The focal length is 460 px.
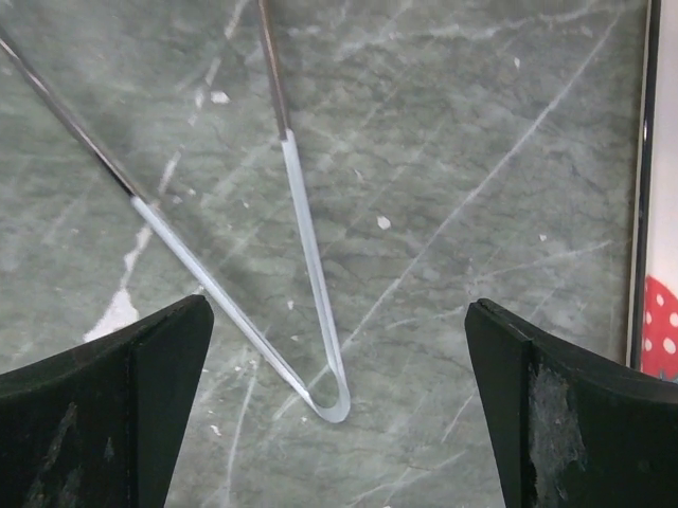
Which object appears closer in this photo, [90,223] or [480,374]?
[480,374]

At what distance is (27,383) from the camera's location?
83mm

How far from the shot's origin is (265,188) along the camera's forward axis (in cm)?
25.0

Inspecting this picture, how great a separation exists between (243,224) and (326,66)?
10.1cm

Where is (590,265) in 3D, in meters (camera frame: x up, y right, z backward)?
(-0.007, 0.153, -0.273)

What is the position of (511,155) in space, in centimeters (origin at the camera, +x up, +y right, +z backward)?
(5.9, 10.3, -27.1)

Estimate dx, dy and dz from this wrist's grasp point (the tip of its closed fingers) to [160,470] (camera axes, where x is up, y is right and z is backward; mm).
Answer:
(-37, -44, 33)

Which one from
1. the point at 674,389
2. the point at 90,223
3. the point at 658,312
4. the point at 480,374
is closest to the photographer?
the point at 674,389

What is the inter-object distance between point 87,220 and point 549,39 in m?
0.286

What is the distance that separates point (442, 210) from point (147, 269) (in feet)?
0.535

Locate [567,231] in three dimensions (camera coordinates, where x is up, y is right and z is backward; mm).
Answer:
(14, 138, -272)

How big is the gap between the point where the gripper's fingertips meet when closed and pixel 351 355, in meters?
0.108

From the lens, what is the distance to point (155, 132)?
0.244m

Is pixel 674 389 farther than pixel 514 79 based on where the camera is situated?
No

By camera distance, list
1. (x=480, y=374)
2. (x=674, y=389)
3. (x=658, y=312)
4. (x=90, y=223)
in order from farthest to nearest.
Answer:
(x=658, y=312) > (x=90, y=223) > (x=480, y=374) > (x=674, y=389)

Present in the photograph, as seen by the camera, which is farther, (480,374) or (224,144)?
(224,144)

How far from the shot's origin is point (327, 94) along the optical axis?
258mm

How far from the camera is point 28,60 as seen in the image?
0.238 m

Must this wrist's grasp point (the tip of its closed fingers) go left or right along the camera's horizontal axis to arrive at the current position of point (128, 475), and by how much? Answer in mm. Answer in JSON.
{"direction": "left", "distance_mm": 45}

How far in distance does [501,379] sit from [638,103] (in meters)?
0.261

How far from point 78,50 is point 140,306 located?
13.7cm

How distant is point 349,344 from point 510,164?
0.467 feet

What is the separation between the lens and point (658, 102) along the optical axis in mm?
283

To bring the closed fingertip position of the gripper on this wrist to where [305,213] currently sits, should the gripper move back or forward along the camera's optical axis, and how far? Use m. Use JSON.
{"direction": "forward", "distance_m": 0.100}

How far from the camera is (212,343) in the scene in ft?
0.794

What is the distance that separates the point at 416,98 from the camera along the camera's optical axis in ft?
0.868

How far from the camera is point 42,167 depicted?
23.6 centimetres
